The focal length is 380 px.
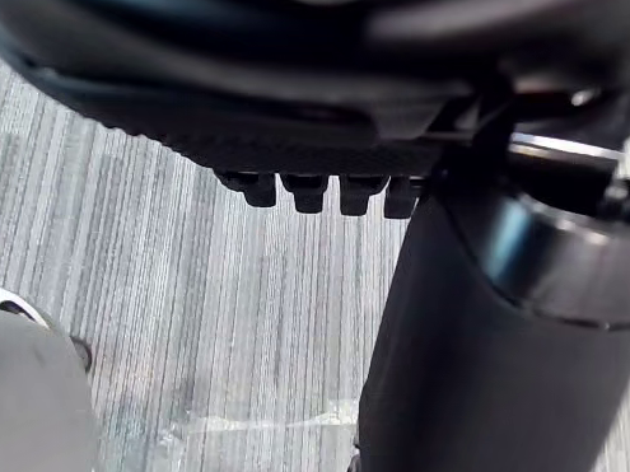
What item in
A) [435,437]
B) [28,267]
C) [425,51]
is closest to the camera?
[425,51]

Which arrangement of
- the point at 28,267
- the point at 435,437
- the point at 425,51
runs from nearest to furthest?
the point at 425,51 → the point at 435,437 → the point at 28,267

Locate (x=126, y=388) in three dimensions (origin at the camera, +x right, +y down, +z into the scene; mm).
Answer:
(-251, 205, 522)

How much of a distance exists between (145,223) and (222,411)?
0.962 ft

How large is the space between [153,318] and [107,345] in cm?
6.4

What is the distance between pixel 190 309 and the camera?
0.563 meters

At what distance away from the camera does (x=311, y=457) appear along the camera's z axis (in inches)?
22.05

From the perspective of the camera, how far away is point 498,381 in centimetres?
6.2

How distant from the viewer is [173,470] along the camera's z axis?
51.2 centimetres

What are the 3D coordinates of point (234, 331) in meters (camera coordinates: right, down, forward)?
(-0.118, 0.142, 0.569)

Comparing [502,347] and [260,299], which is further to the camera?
[260,299]

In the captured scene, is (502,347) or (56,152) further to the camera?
(56,152)

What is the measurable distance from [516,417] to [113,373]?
57.1 centimetres

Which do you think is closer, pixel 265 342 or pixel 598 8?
pixel 598 8

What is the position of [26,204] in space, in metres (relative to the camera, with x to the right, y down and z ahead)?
(-0.391, -0.042, 0.553)

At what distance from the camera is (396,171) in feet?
0.218

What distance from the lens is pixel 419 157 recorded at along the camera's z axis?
62mm

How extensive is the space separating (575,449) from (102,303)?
58.6cm

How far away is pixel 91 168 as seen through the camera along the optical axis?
0.580m

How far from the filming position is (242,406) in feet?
1.803

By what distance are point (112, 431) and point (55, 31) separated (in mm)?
583

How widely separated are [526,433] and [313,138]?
64 mm

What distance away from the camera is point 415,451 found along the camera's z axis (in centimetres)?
7.7
